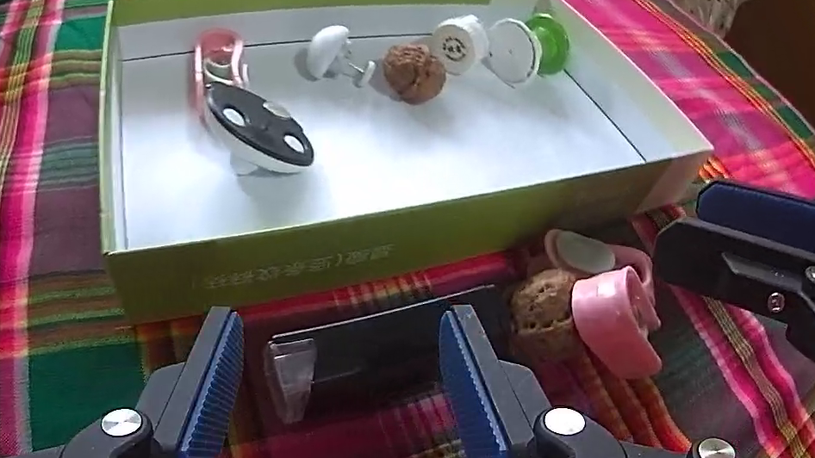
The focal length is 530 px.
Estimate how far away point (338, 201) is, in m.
0.20
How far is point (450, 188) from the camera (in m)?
0.21
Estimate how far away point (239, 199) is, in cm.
18.9
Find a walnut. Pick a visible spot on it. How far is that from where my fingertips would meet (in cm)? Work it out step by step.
Where the fingertips would meet: pixel (338, 322), depth ≈ 13.1 cm
Walnut: pixel (414, 71), depth ≈ 22.7 cm
Ahead = object depth - fingertip depth = 22.7 - 13.1 = 9.6 cm
Right of the fingertips ≈ 3.3 cm
Down from the fingertips ≈ -8.4 cm
Straight-line distance = √(ahead² + right² + down²) = √(9.6² + 3.3² + (-8.4)²) = 13.2 cm
